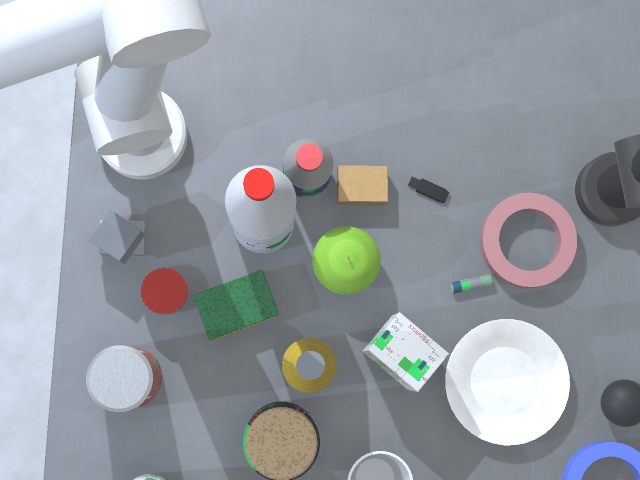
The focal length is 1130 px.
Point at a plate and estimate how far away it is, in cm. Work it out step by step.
Position in the image: (507, 382)
Endpoints: (507, 319), (507, 444)
Apparent span = 444 - 319 = 125 px
Physical span ~ 14.9 cm
Depth = focal length * physical span / apparent span = 1130 * 14.9 / 125 = 134.7 cm
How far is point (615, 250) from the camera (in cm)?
140.3
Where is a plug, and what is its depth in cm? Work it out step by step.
Position in the image: (429, 189)
Endpoints: (410, 181), (446, 197)
Apparent span = sqrt((446 - 410)**2 + (197 - 181)**2) = 39 px
Physical span ~ 4.8 cm
Depth = focal length * physical span / apparent span = 1130 * 4.8 / 39 = 139.1 cm
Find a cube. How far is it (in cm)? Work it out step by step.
Position in the image: (117, 237)
Endpoints: (100, 225), (134, 248)
Apparent span = sqrt((134 - 100)**2 + (248 - 225)**2) = 41 px
Physical span ~ 4.7 cm
Depth = focal length * physical span / apparent span = 1130 * 4.7 / 41 = 129.5 cm
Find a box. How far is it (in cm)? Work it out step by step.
Position in the image: (405, 352)
Endpoints: (379, 330), (432, 374)
Apparent span = sqrt((432 - 379)**2 + (374 - 330)**2) = 69 px
Physical span ~ 7.8 cm
Depth = focal length * physical span / apparent span = 1130 * 7.8 / 69 = 127.7 cm
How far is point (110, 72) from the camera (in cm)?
104.7
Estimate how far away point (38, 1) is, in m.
0.921
